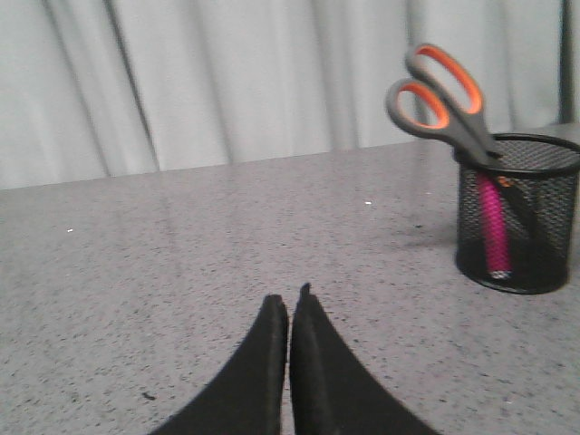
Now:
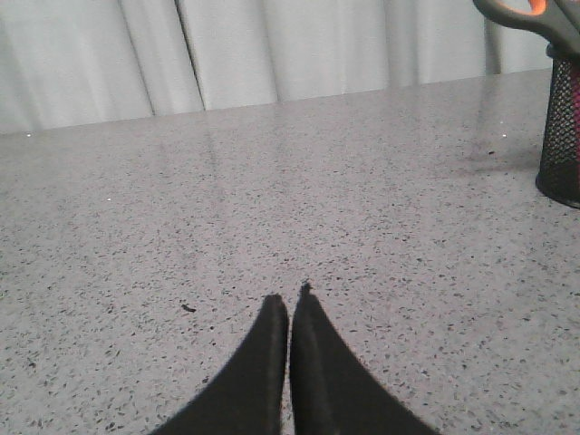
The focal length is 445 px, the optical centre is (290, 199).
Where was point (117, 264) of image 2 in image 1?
[78, 348]
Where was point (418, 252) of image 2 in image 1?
[354, 332]
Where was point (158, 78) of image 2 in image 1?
[113, 141]
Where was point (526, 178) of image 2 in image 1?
[447, 255]
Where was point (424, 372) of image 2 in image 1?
out of view
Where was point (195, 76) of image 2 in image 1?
[148, 138]
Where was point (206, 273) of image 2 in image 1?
[164, 358]
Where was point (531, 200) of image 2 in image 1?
[451, 278]
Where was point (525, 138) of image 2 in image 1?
[448, 210]
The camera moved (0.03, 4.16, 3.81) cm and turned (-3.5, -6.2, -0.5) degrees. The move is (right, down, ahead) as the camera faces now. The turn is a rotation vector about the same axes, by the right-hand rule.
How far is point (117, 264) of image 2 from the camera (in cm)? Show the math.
In image 1: (78, 348)
Lens distortion: small
With the camera's turn undone = (78, 348) rotated by (3.5, 6.2, 0.5) degrees = (136, 311)
Parallax in y = 311 - 264 = 47 px
Pixels from centre = 311 - 199 = 112 px
Depth = (focal length * move down - pixels from centre * move ahead) / parallax = (445 * 4.16 - 112 * 3.81) / 47 = (1851.2 - 426.72) / 47 = 1424.48 / 47 = 30.3 cm
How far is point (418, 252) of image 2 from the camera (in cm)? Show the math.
In image 1: (354, 332)
Lens distortion: small
With the camera's turn undone = (354, 332) rotated by (3.5, 6.2, 0.5) degrees = (402, 306)
Parallax in y = 306 - 252 = 54 px
Pixels from centre = 306 - 199 = 107 px
Depth = (focal length * move down - pixels from centre * move ahead) / parallax = (445 * 4.16 - 107 * 3.81) / 54 = (1851.2 - 407.67) / 54 = 1443.53 / 54 = 26.7 cm
